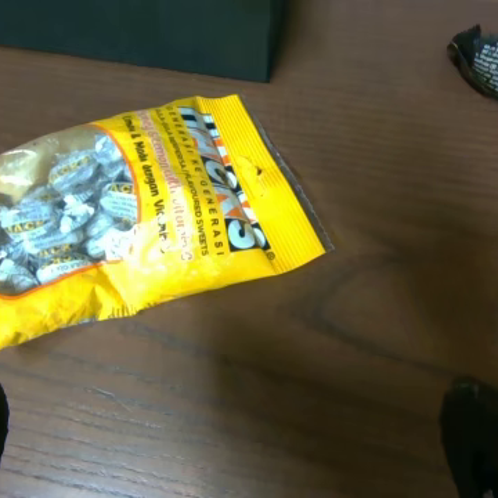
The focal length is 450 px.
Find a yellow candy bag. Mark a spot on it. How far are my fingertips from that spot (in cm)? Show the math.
Where the fingertips would meet: pixel (220, 412), depth ≈ 9.5 cm
Yellow candy bag: pixel (144, 209), depth ≈ 18.8 cm
Ahead = object depth − fingertip depth = 18.8 − 9.5 = 9.3 cm
Right of the fingertips ≈ -3.2 cm
Down from the fingertips ≈ -5.1 cm
Total distance = √(ahead² + right² + down²) = √(9.3² + (-3.2)² + (-5.1)²) = 11.1 cm
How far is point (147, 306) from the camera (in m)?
0.198
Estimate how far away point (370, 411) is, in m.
0.188
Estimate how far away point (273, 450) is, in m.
0.184
